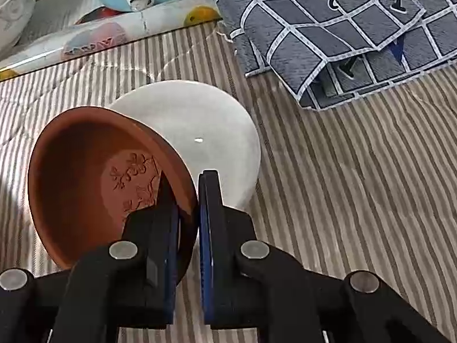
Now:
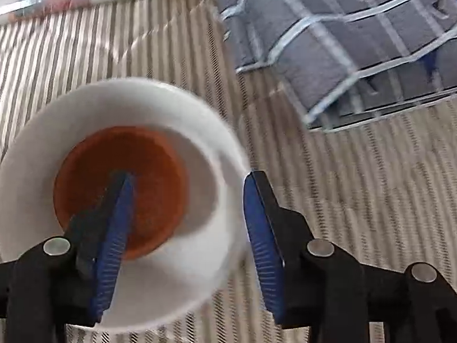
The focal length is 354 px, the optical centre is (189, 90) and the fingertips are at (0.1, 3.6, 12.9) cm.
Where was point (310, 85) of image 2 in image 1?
[294, 73]
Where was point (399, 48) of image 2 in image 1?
[367, 41]
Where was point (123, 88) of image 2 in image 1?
[165, 90]
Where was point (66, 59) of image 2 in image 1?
[113, 83]
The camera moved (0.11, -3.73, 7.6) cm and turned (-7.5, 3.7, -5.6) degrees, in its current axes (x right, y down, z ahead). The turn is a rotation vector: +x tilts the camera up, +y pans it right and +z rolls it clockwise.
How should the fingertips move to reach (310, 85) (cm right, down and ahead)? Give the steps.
Match in image 1: (294, 73)
Lens distortion: small
Without the rotation = (294, 73) rotated by (7.5, -3.7, 5.6) degrees = (274, 36)
Disparity in y = 36 - 85 = -49 px
Pixels from centre = 36 - 90 = -54 px
Depth = (focal length * move down - pixels from centre * move ahead) / disparity = (354 * (-3.73) - (-54) * 7.6) / (-49) = (-1320.42 - (-410.4)) / (-49) = -910.02 / (-49) = 18.6 cm
Right of the camera ≈ 6.6 cm
Down from the camera ≈ -0.3 cm
Offset = (right, down, depth) - fingertips = (6.6, -0.3, 18.6) - (0.1, 3.6, 12.9) = (6.5, -3.9, 5.7) cm
Between the fingers? no
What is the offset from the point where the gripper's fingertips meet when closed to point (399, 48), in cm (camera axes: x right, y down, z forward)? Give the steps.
Match in image 1: (367, 41)
Lens distortion: too large to triangulate
Estimated depth ≈ 21.0 cm
Right of the camera ≈ 14.3 cm
Down from the camera ≈ -2.8 cm
Offset = (right, down, depth) - fingertips = (14.3, -2.8, 21.0) - (0.1, 3.6, 12.9) = (14.2, -6.4, 8.1) cm
Between the fingers? no
